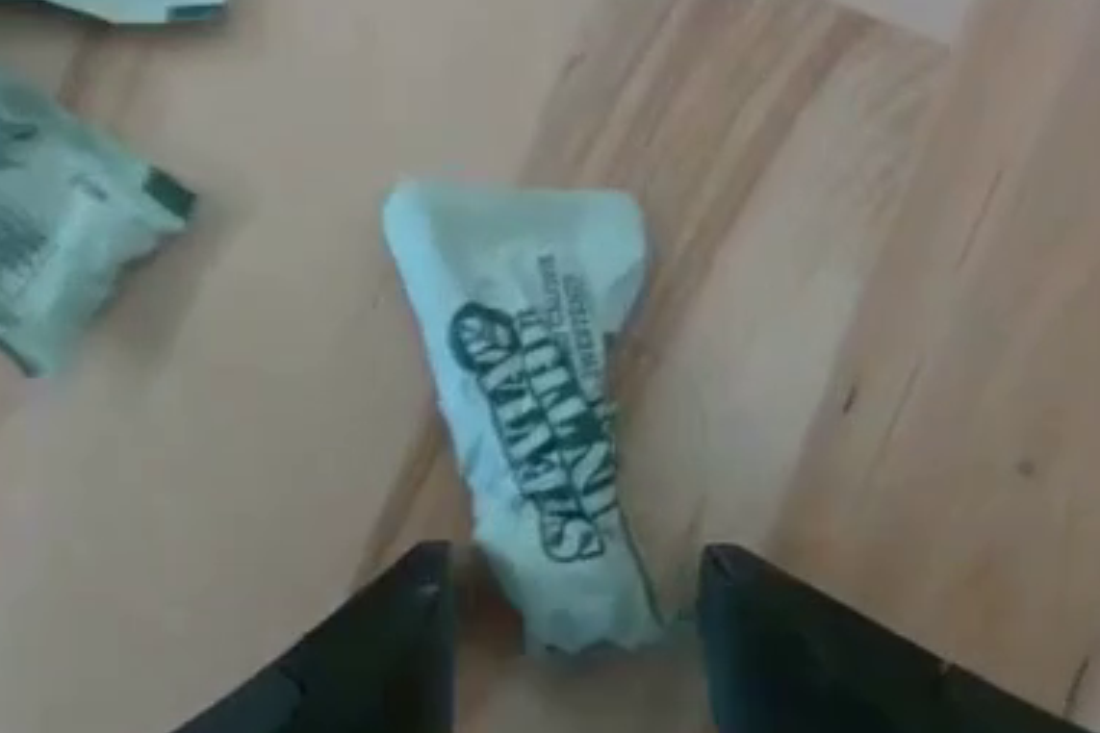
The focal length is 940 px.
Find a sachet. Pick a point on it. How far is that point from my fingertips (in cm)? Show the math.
Where the fingertips would meet: pixel (583, 585), depth ≈ 11.0 cm
Sachet: pixel (532, 414), depth ≈ 10.2 cm
Ahead = object depth − fingertip depth = 10.2 − 11.0 = -0.8 cm
Right of the fingertips ≈ -0.6 cm
Down from the fingertips ≈ -2.0 cm
Straight-line distance = √(ahead² + right² + down²) = √((-0.8)² + (-0.6)² + (-2.0)²) = 2.2 cm
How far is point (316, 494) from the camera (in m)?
0.111
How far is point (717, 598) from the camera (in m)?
0.100
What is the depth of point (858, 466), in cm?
11.1
